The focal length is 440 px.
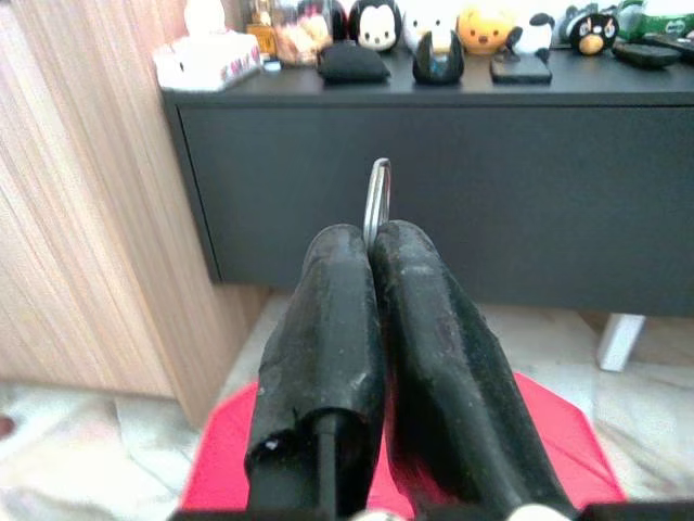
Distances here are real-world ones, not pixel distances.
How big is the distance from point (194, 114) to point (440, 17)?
48.0cm

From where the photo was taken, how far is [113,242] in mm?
589

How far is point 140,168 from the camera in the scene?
61.8 cm

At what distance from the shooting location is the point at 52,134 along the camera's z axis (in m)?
0.511

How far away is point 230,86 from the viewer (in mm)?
667

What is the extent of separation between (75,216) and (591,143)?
2.273 ft

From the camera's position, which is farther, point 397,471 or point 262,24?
point 262,24

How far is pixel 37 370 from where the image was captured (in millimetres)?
806

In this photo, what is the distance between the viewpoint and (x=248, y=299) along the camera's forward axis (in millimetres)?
986

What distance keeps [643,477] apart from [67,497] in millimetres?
955

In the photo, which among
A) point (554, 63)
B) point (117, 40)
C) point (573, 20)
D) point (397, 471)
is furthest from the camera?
point (573, 20)

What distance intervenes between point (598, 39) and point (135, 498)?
109.4cm

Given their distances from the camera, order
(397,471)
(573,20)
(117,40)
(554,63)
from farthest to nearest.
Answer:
(573,20) > (554,63) > (117,40) > (397,471)

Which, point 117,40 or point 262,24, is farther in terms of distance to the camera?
point 262,24

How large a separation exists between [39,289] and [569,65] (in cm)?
89.3

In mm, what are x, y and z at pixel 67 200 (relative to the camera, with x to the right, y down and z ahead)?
(-360, -71, 563)

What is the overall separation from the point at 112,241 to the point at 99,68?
0.715 ft

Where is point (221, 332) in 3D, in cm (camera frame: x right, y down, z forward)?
(-24.8, 15.5, 87.2)

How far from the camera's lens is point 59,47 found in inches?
18.98

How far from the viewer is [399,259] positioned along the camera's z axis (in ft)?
0.241

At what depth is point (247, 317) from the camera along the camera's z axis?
0.985 m

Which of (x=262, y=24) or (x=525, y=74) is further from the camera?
(x=262, y=24)

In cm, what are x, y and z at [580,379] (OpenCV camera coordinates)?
(47.5, 25.1, 87.4)
